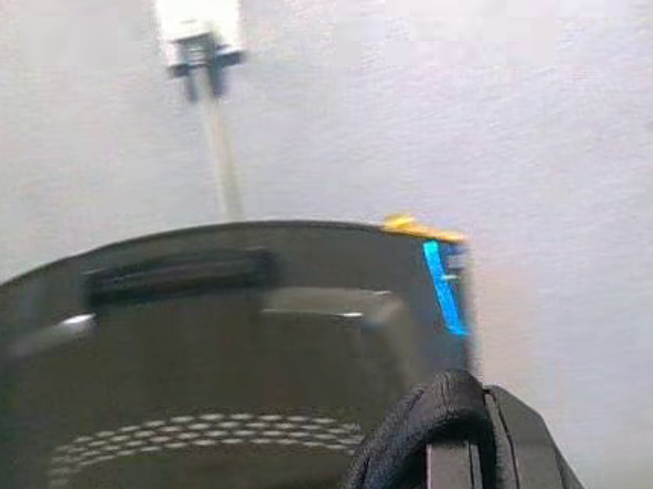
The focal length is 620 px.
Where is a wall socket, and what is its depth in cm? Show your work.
Location: (198, 5)
Opposite edges: (158, 27), (239, 10)
Apparent size = sqrt((239 - 158)**2 + (27 - 10)**2) = 83 px
True size ~ 8.9 cm
Distance from the camera = focal length * true size / apparent size = 620 * 8.9 / 83 = 66.5 cm
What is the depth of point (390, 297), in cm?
45.1
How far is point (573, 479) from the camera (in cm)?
8.2
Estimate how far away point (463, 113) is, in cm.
57.8
